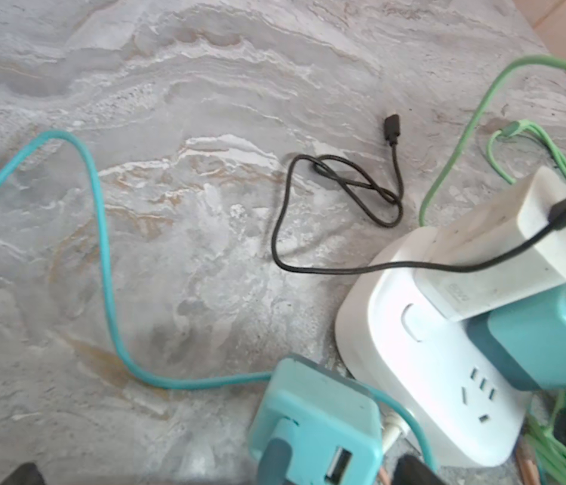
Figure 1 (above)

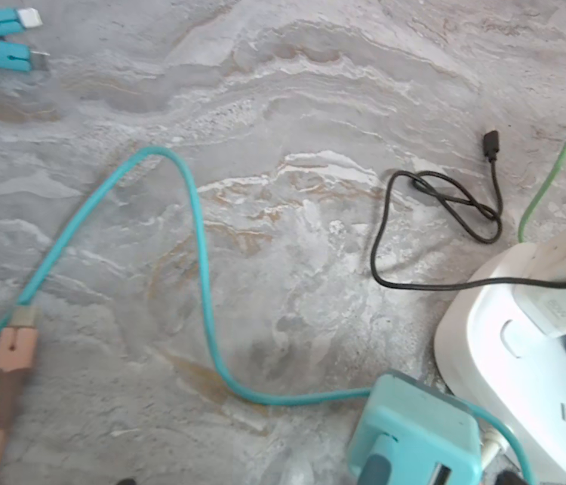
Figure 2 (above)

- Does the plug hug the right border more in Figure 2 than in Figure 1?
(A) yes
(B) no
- A
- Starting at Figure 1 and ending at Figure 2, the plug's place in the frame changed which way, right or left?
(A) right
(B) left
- A
